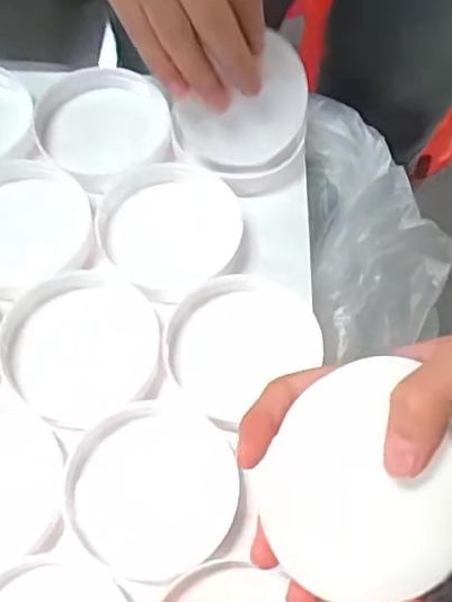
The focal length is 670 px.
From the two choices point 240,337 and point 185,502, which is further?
point 240,337

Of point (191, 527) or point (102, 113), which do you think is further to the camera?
point (102, 113)

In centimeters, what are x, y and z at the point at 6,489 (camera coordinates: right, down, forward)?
(-10.5, 9.0, 32.0)

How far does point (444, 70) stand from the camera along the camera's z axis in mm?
591

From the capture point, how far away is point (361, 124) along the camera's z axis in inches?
19.19

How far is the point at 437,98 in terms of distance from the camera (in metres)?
0.619

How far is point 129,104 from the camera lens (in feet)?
1.341

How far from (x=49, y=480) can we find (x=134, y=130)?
206 mm

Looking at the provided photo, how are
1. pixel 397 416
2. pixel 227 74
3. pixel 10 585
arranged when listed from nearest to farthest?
pixel 397 416, pixel 10 585, pixel 227 74

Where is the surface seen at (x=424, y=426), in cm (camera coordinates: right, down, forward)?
(6.6, 4.2, 22.2)

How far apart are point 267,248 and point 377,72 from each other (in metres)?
0.308

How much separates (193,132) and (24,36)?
22.1 centimetres

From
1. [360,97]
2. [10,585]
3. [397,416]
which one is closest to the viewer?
[397,416]

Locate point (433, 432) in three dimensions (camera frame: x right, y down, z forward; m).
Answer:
(0.069, 0.043, 0.223)

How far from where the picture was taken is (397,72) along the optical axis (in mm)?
598

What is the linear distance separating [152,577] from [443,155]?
3.768ft

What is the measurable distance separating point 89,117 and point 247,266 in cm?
13.2

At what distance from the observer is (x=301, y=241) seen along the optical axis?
0.376 metres

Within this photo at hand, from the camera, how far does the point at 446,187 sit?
126.9 centimetres

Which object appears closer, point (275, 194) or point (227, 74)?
point (227, 74)

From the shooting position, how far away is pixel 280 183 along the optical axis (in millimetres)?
387

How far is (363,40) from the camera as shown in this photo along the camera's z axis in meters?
0.570

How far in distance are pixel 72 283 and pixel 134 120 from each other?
0.114 meters
